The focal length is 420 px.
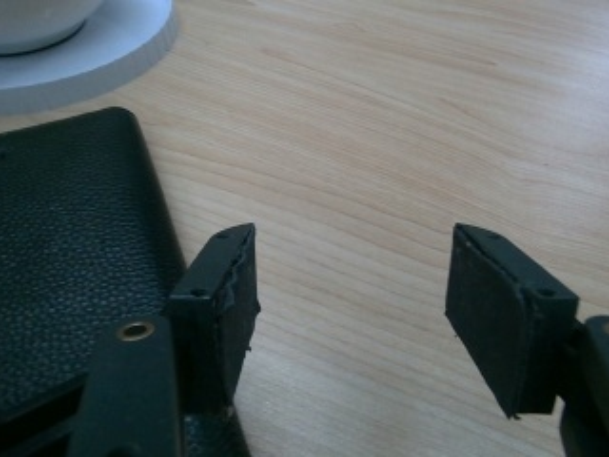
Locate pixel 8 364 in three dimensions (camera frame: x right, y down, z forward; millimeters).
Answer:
(-85, 39, 122)

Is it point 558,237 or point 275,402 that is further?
point 558,237

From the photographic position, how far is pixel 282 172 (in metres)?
0.20

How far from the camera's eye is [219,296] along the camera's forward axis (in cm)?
7.3

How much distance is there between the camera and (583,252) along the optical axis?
0.17 meters

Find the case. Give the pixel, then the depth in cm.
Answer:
(21,248), 14.6 cm

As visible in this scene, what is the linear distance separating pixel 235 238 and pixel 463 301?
54 mm

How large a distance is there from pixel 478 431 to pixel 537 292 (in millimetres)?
82

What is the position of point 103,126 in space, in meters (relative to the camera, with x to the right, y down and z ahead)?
(-0.089, -0.045, 0.186)

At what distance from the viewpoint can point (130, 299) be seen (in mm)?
135

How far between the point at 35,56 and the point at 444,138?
8.76 inches

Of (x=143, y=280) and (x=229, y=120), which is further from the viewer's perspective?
(x=229, y=120)

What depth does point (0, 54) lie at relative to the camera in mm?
222

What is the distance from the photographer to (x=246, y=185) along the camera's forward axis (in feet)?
0.63

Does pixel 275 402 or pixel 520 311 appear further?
pixel 275 402

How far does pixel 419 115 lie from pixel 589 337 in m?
0.18

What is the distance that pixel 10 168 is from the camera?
0.17m

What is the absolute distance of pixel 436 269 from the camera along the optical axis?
0.17 meters
